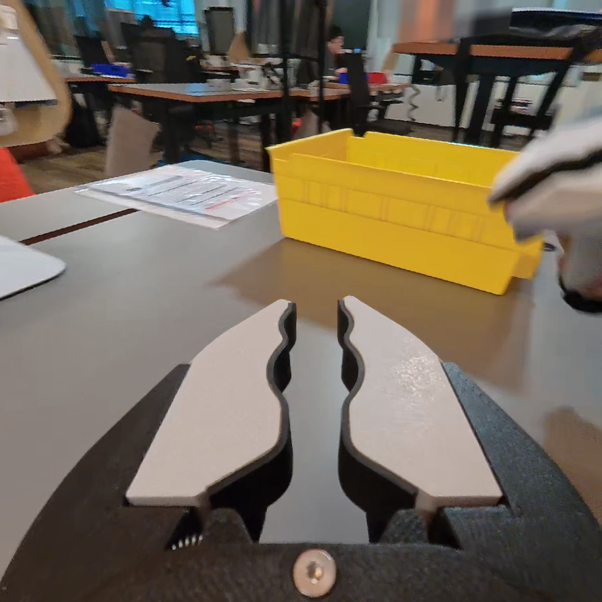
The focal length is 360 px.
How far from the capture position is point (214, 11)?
10.374 feet

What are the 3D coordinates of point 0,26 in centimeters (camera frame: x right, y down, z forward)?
(-23.4, -21.3, 31.4)

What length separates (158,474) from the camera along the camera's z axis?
67mm

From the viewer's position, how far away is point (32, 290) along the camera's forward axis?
1.160 feet

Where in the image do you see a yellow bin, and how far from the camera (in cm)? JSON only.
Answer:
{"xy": [394, 210], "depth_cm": 36.5}

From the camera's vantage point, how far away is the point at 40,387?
9.74 inches

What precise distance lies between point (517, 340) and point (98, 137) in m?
5.082

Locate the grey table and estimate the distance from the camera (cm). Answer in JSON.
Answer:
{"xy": [103, 355], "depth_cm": 27.6}

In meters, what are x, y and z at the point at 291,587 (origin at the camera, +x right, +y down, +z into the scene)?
(-0.001, 0.039, 0.046)

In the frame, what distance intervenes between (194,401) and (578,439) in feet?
0.804

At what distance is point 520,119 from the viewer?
2.284 m

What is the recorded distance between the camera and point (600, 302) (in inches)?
9.11

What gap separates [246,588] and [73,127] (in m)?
5.223

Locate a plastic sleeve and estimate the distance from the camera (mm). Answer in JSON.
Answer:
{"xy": [181, 192], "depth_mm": 621}

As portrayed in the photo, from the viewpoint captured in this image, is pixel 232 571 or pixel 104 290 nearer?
pixel 232 571

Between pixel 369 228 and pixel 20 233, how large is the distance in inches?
16.52

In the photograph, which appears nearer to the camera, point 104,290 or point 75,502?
point 75,502

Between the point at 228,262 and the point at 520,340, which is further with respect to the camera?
the point at 228,262

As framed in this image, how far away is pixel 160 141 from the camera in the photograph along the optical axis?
14.916ft

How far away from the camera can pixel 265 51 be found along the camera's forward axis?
1.048m
